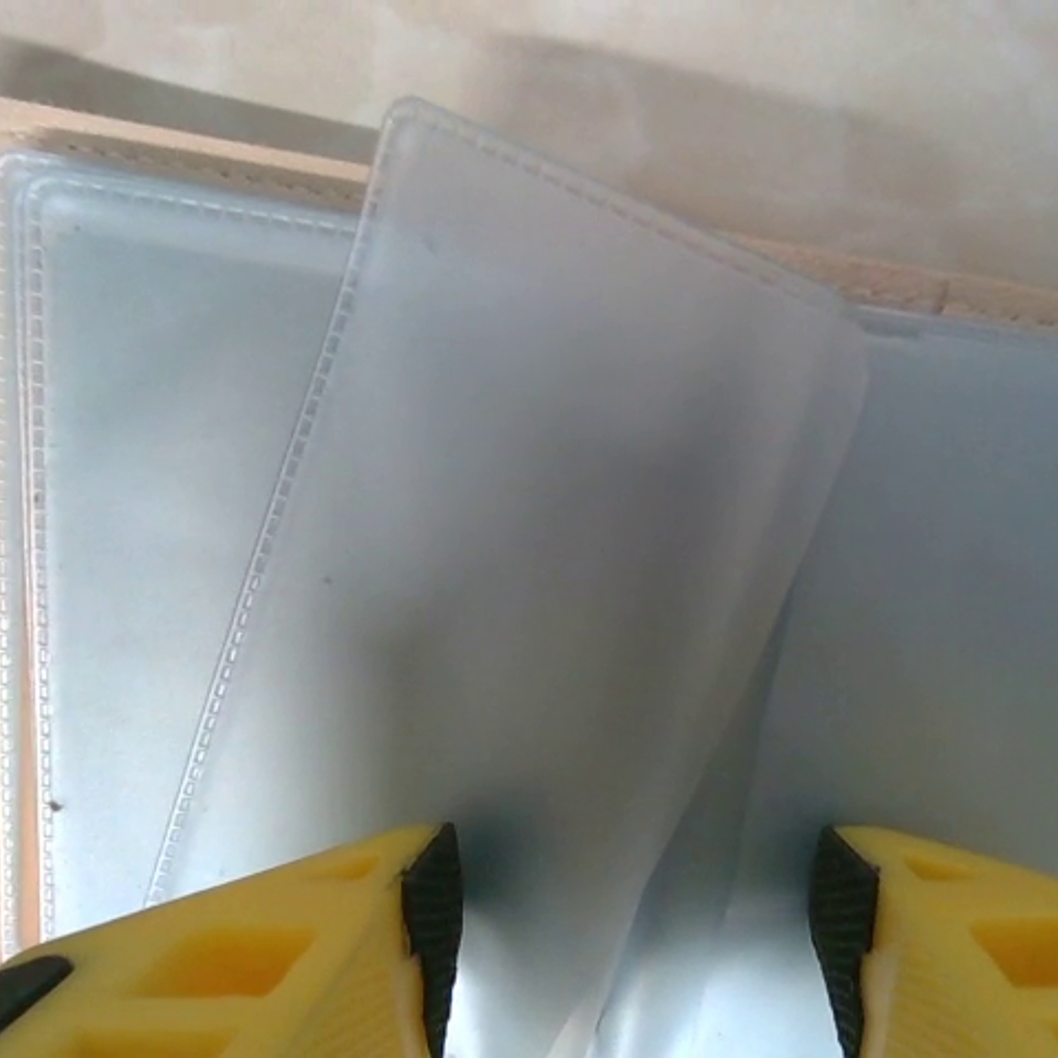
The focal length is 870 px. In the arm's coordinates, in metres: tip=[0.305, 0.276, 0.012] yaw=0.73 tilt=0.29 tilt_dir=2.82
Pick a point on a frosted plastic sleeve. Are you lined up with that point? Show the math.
Frosted plastic sleeve: pixel (554, 552)
Where the gripper would land: (645, 866)
Gap right in the image ≈ -0.008 m
Gap up in the image ≈ 0.036 m
Image right, in the arm's axes = (cos(yaw), sin(yaw)) = (cos(0.73), sin(0.73)) = (0.745, 0.667)
Image up, in the arm's axes = (-sin(yaw), cos(yaw)) = (-0.667, 0.745)
Move = gap right · image right + gap up · image up = -0.008 · (0.745, 0.667) + 0.036 · (-0.667, 0.745) = (-0.030, 0.021) m
New position = tip + move = (0.305, 0.276) + (-0.030, 0.021) = (0.275, 0.297) m
Distance to move = √((-0.030)² + 0.021²) = 0.037 m
Lined up (within 0.02 m)? 0.037 ≥ 0.02, so no
